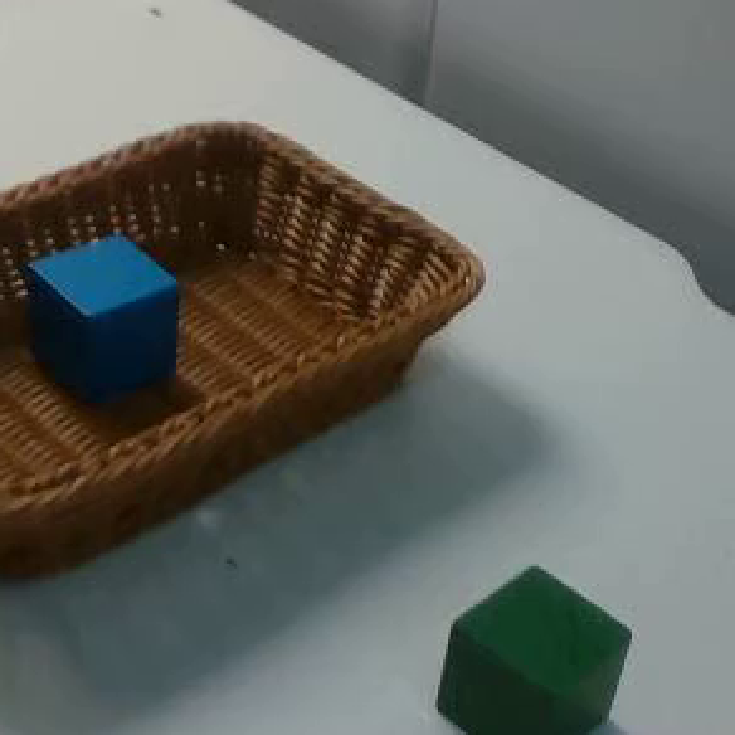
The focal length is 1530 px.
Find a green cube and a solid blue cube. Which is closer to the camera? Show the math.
Green cube: at (534, 658), depth: about 55.7 cm
Solid blue cube: at (104, 305), depth: about 67.0 cm
Compare the depths: 55.7 < 67.0
Answer: green cube
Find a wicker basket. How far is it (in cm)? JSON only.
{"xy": [318, 283], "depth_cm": 79.0}
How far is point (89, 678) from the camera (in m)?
0.595
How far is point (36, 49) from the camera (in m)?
0.980
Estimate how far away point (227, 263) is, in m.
0.805
